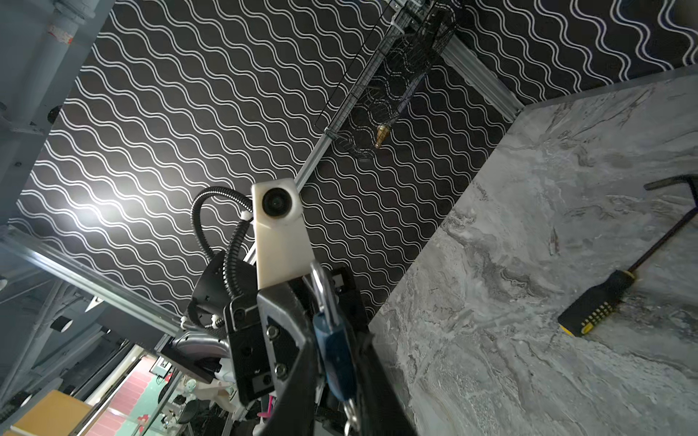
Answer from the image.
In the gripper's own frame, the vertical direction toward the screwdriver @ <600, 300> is down.
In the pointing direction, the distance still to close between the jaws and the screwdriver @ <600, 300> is 150 millimetres.
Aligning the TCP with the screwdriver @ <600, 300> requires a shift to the right.
